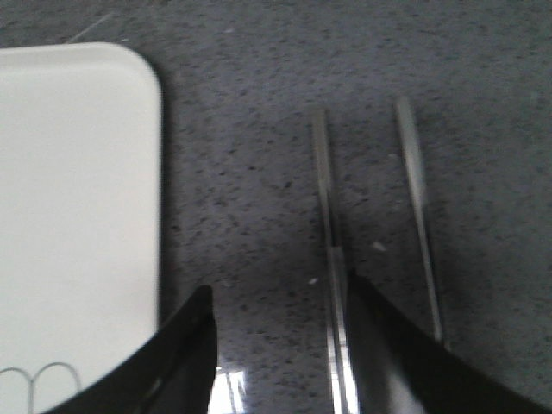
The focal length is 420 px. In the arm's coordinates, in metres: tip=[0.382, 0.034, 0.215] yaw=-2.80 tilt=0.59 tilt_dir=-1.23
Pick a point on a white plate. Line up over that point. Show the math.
White plate: pixel (81, 103)
Where the gripper would land: (283, 305)
Offset right in the image: about -0.105 m
Offset up in the image: about 0.106 m
Image right, in the arm's axes = (cos(yaw), sin(yaw)) = (cos(-2.80), sin(-2.80)) = (-0.942, -0.335)
Image up, in the arm's axes = (-sin(yaw), cos(yaw)) = (0.335, -0.942)
Move = offset right * image right + offset up * image up = -0.105 * (-0.942, -0.335) + 0.106 * (0.335, -0.942) = (0.134, -0.065) m
Goal = tip + move = (0.382, 0.034) + (0.134, -0.065) = (0.516, -0.031) m
Distance to move = sqrt(0.134^2 + (-0.065)^2) = 0.149 m
Lined up before the move (within 0.02 m)? 0.149 >= 0.02, so no
